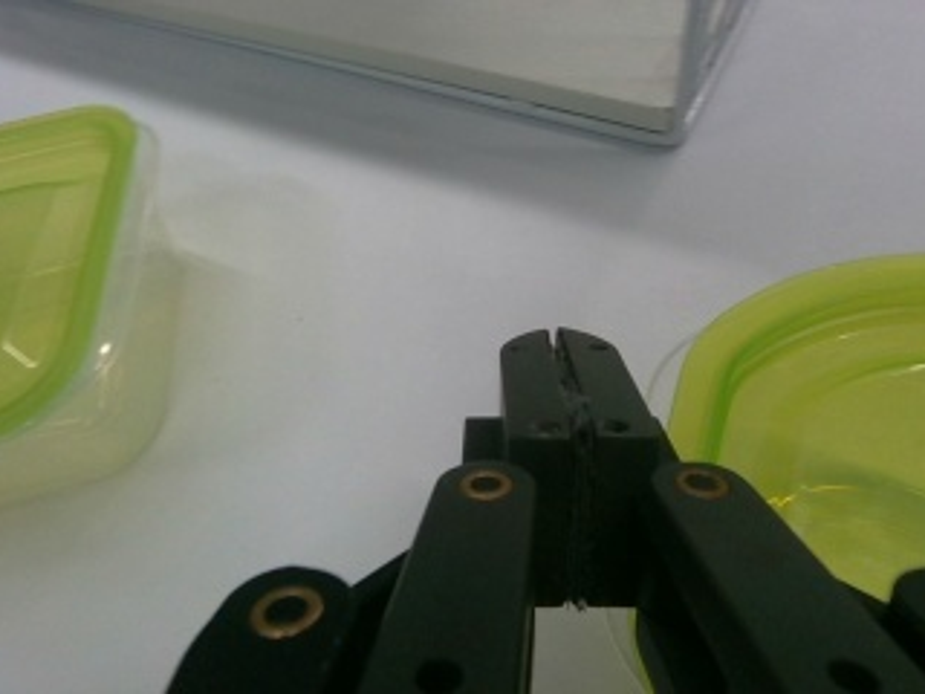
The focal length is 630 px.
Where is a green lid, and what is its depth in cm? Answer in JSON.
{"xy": [7, 192], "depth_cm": 19.2}
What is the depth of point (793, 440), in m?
0.15
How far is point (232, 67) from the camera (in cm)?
27.3
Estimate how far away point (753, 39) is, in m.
0.24
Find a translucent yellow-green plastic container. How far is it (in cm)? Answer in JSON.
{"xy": [76, 322], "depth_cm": 14.3}
